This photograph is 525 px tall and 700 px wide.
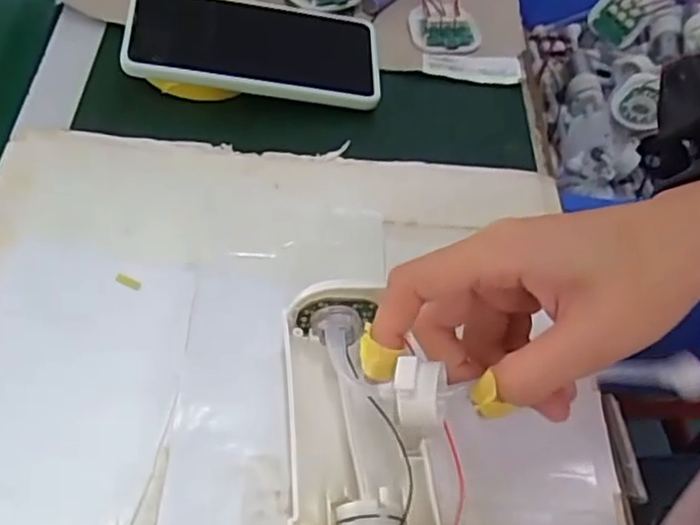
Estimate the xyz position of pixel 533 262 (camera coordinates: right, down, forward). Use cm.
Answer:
(6.6, 0.1, 25.7)

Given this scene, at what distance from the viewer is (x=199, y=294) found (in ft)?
1.181

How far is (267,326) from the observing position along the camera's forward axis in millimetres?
354

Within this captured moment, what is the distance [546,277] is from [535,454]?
10.6cm

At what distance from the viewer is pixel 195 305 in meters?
0.356

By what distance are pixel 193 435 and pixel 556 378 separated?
16.4cm

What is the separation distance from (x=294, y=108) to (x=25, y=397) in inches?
9.91

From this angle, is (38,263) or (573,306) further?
(38,263)

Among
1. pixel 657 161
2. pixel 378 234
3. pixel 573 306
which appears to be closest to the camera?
pixel 573 306

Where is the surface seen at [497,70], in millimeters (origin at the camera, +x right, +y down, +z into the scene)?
(100, -132, 506)

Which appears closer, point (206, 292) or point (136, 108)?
point (206, 292)

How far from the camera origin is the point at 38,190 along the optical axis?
15.54 inches

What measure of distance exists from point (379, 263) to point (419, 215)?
48 millimetres

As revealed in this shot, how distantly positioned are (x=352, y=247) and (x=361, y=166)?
0.065 meters

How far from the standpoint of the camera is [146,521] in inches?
11.09

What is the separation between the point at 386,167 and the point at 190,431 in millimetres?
209

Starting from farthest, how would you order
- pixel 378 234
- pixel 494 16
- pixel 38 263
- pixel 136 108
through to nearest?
pixel 494 16 → pixel 136 108 → pixel 378 234 → pixel 38 263

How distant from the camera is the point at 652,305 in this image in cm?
25.7

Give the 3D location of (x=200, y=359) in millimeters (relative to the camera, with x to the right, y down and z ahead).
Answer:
(-77, 50, 336)

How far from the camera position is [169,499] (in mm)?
288

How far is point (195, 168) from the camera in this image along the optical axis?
420 millimetres

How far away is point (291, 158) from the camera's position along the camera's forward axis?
433 millimetres

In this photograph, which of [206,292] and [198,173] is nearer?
[206,292]
